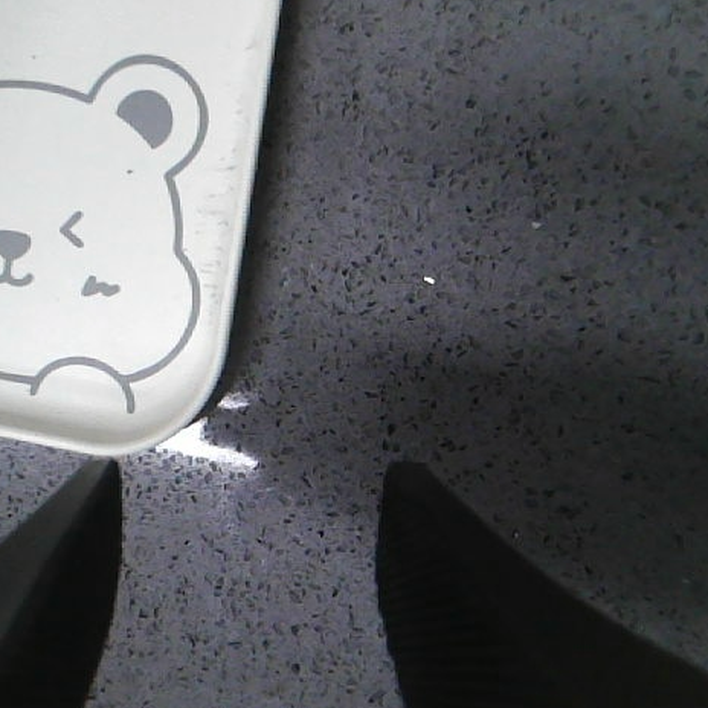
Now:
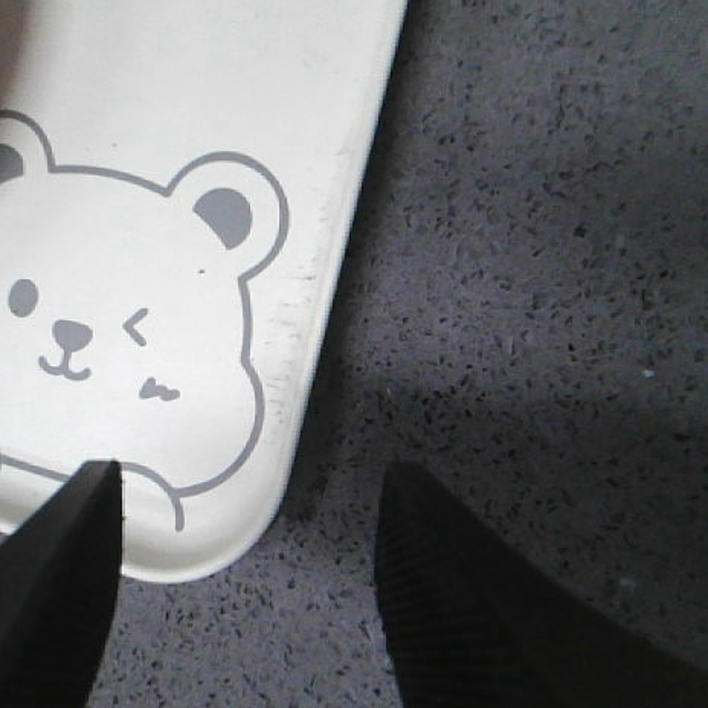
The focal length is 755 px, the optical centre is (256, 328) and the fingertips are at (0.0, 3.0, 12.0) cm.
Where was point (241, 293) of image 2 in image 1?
[169, 189]
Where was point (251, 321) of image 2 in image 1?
[180, 213]
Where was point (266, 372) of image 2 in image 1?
[199, 259]
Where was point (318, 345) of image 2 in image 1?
[242, 227]
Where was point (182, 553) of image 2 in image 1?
[134, 433]
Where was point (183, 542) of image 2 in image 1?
[133, 420]
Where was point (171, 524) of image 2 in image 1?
[122, 407]
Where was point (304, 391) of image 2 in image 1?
[234, 274]
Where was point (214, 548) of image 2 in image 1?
[162, 424]
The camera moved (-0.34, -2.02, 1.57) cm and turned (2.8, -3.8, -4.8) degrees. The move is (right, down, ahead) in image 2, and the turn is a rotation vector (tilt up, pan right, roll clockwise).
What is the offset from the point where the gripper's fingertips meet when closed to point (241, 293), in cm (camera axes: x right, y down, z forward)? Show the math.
Same point in image 1: (169, 189)
Lens distortion: small
With the camera's turn undone = (169, 189) rotated by (-2.8, 3.8, 4.8) degrees = (230, 223)
Shift in y = 223 − 293 = -70 px
Pixels from centre = 223 − 328 = -105 px
Depth = (focal length × move down − pixels from centre × move ahead) / shift = (755 × (-2.02) − (-105) × 1.57) / (-70) = (-1525.1 − (-164.85)) / (-70) = -1360.25 / (-70) = 19.4 cm
Right of the camera = (x − centre x) × depth / focal length = (241 − 256) × 19.4 / 755 = -0.4 cm
Down from the camera = (y − centre y) × depth / focal length = (293 − 328) × 19.4 / 755 = -0.9 cm
From the fingertips = (right, down, depth) − fingertips = (-0.4, -0.9, 19.4) − (0.0, 3.0, 12.0) = (-0.4, -3.9, 7.4) cm
Between the fingers? no
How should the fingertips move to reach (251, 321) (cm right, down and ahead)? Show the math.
Same point in image 1: (180, 213)
Lens distortion: small
With the camera's turn undone = (180, 213) rotated by (-2.8, 3.8, 4.8) degrees = (239, 247)
Shift in y = 247 − 321 = -74 px
Pixels from centre = 247 − 328 = -81 px
Depth = (focal length × move down − pixels from centre × move ahead) / shift = (755 × (-2.02) − (-81) × 1.57) / (-74) = (-1525.1 − (-127.17)) / (-74) = -1397.93 / (-74) = 18.9 cm
Right of the camera = (x − centre x) × depth / focal length = (251 − 256) × 18.9 / 755 = -0.1 cm
Down from the camera = (y − centre y) × depth / focal length = (321 − 328) × 18.9 / 755 = -0.2 cm
From the fingertips = (right, down, depth) − fingertips = (-0.1, -0.2, 18.9) − (0.0, 3.0, 12.0) = (-0.1, -3.2, 6.9) cm
Between the fingers? no
